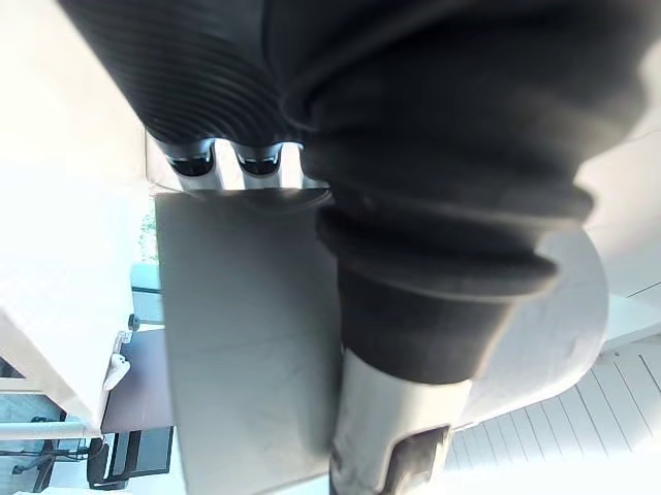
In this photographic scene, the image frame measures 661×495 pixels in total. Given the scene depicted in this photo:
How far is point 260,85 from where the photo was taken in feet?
0.208

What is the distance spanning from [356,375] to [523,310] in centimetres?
5.9

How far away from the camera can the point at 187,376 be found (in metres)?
0.075

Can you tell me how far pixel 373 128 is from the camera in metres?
0.052

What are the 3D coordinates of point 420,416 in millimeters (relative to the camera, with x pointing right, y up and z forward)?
(18, -35, 68)

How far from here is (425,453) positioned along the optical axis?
0.074 m

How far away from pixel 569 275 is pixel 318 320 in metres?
0.085

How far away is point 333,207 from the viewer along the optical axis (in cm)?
6.7

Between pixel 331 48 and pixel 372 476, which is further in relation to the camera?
pixel 372 476

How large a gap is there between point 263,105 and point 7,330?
1.453 feet

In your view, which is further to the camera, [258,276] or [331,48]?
[258,276]

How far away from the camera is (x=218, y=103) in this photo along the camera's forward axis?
0.231 feet

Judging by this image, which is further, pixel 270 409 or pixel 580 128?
pixel 270 409

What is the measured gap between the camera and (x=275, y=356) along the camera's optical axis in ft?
0.267

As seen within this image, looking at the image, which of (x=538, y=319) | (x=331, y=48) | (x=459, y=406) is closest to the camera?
(x=331, y=48)

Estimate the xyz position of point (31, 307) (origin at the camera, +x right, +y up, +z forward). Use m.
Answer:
(-0.375, -0.062, 0.380)

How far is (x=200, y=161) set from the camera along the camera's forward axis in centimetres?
11.1

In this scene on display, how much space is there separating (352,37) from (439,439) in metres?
0.084

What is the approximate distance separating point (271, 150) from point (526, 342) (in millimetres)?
102

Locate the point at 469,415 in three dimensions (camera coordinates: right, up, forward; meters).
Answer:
(0.040, -0.049, 0.097)

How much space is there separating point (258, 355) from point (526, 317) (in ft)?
0.264

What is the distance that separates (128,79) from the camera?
0.210ft

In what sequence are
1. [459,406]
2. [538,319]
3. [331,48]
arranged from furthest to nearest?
[538,319] > [459,406] > [331,48]
